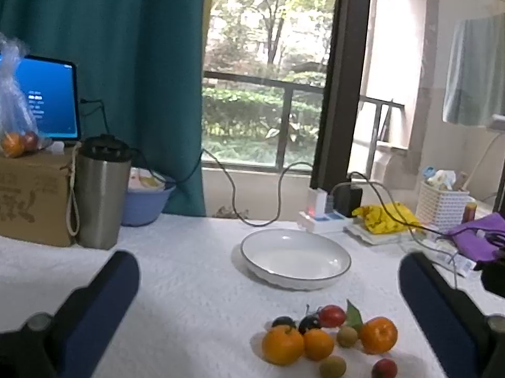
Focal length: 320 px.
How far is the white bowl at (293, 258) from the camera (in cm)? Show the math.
Actual size ≈ 17.4 cm
Edge pixels: (243, 256), (351, 262)
Size in pixels = √((351 - 243)² + (262 - 256)²) = 108 px
Distance = focal length × actual size / size in pixels = 320 × 17.4 / 108 = 51.6 cm
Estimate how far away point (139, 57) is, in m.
0.593
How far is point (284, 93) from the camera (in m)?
0.792
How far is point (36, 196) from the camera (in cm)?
38.8
